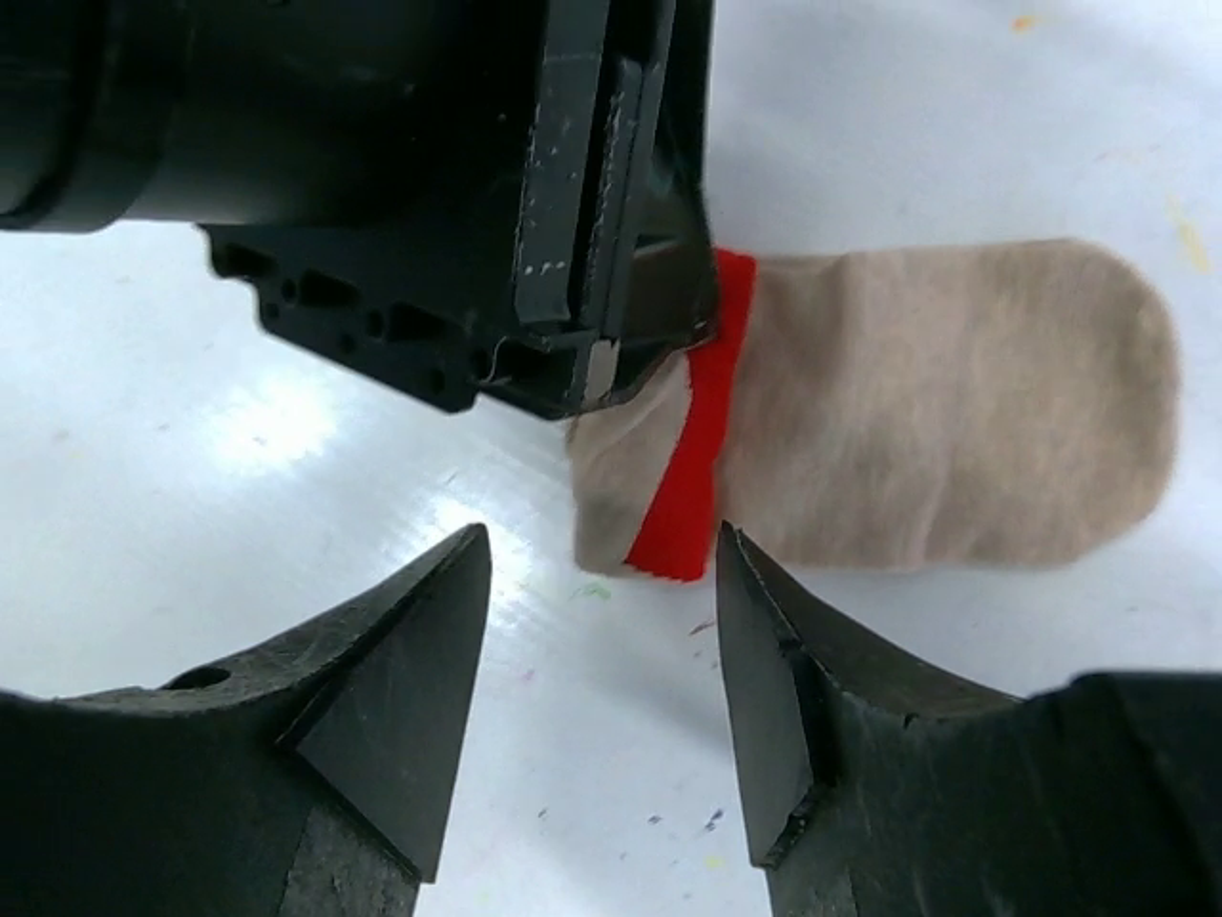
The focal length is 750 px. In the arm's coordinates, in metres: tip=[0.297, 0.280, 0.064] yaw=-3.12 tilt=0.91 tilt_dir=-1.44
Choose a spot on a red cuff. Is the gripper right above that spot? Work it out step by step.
Red cuff: pixel (673, 545)
Where the gripper would land: (625, 535)
Offset right in the image ≈ 0.011 m
Offset up in the image ≈ -0.002 m
Image right, in the arm's axes = (cos(yaw), sin(yaw)) = (cos(-3.12), sin(-3.12)) = (-1.000, -0.022)
Image up, in the arm's axes = (-sin(yaw), cos(yaw)) = (0.022, -1.000)
Move = offset right · image right + offset up · image up = 0.011 · (-1.000, -0.022) + (-0.002) · (0.022, -1.000) = (-0.011, 0.002) m
Goal = tip + move = (0.297, 0.280) + (-0.011, 0.002) = (0.286, 0.282) m
Length of the move = √((-0.011)² + 0.002²) = 0.011 m
Lined up (within 0.02 m)? 0.011 < 0.02, so yes
